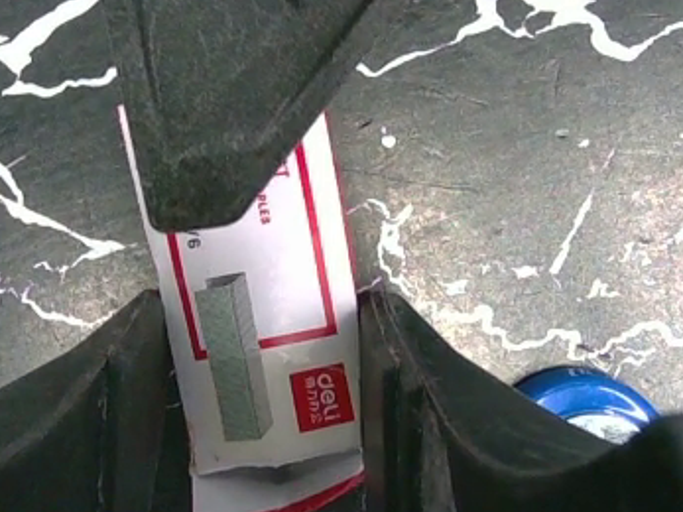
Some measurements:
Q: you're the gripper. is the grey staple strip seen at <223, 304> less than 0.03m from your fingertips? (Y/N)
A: Y.
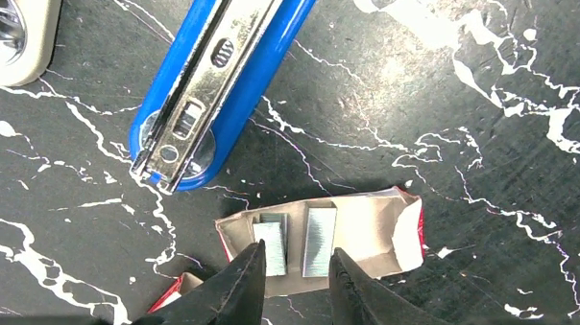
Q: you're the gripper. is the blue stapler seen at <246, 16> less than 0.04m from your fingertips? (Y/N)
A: N.
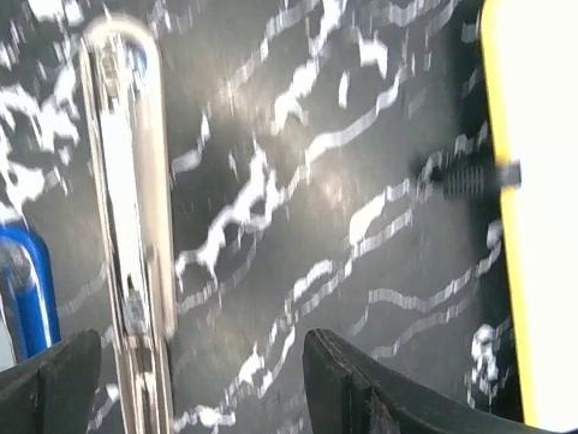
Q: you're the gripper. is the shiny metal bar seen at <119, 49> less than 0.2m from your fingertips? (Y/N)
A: Y.
